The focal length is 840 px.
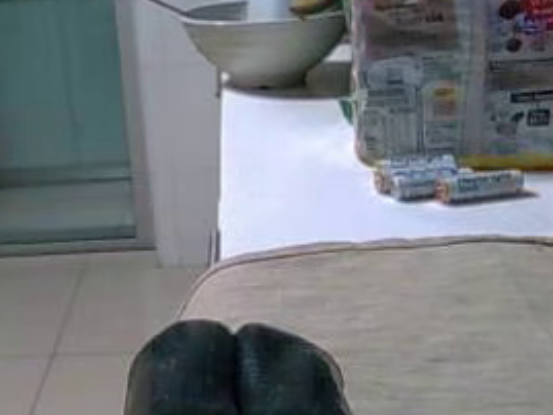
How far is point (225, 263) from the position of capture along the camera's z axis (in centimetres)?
41.2

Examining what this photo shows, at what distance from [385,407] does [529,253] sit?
15.4cm

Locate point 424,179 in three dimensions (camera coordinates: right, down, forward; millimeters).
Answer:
(83, -14, 494)

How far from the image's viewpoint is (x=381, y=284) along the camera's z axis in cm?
38.1

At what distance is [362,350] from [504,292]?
80 mm

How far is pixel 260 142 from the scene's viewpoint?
62.0 cm

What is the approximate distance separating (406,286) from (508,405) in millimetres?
99

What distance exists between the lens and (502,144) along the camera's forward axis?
0.531 meters

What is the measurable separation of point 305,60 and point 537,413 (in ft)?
1.666

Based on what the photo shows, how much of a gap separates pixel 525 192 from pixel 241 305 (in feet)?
0.696

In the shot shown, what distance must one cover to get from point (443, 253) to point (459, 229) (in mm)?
43

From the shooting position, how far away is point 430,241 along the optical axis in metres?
0.421

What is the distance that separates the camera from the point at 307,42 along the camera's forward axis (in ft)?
2.382

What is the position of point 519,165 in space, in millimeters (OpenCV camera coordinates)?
(146, -24, 535)

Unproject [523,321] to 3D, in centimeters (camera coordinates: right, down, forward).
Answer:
(9.8, 4.7, 34.6)

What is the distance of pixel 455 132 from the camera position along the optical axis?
1.751 ft

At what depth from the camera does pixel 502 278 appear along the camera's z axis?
1.255 feet

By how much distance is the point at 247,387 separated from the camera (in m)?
0.083
